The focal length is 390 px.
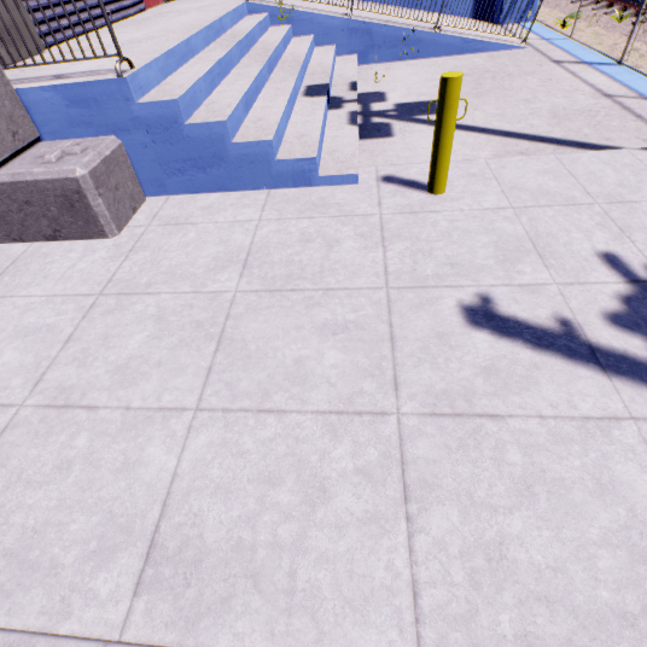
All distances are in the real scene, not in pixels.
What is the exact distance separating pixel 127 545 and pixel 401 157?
17.7 feet

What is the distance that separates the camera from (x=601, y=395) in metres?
2.54

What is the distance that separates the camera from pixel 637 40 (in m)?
8.76

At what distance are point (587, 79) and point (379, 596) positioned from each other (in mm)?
8997

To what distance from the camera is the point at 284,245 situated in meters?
4.00

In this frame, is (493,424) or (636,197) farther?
(636,197)

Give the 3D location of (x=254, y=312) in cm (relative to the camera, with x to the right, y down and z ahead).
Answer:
(-61, -10, 332)

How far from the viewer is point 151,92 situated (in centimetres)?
451

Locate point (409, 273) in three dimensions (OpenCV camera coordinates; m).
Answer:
(0.77, -0.46, 3.53)

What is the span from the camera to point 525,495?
215 cm

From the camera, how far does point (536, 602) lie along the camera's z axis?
183 centimetres

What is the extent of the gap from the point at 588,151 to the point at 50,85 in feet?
21.1

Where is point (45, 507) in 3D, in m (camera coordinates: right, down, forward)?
(-1.67, 1.10, 2.26)

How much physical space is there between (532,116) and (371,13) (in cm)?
616

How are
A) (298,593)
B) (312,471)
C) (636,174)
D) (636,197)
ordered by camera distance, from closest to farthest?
1. (298,593)
2. (312,471)
3. (636,197)
4. (636,174)

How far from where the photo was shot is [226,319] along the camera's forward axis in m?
3.29

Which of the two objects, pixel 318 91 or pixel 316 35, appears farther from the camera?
pixel 316 35

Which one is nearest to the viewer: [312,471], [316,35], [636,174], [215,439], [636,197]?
[312,471]

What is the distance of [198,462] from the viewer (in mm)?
2399

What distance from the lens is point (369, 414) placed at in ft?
8.39

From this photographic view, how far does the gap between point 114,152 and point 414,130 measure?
4.41 metres

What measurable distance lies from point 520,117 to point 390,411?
5.86m

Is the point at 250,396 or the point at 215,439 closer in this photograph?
the point at 215,439
